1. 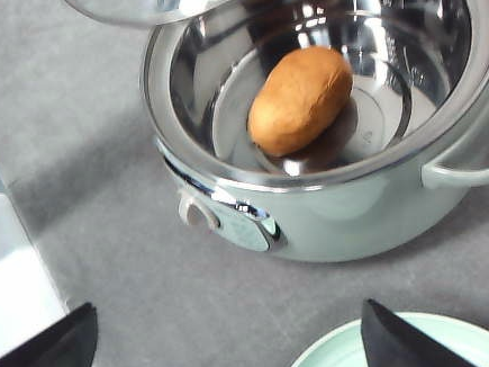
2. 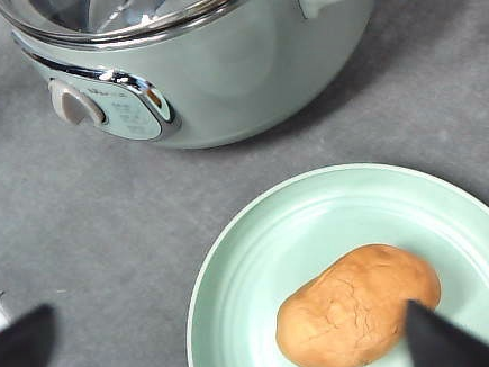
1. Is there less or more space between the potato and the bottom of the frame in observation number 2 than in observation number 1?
Less.
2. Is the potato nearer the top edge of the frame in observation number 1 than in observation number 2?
Yes.
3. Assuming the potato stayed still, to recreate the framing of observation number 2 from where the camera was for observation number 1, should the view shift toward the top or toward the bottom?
Toward the top.
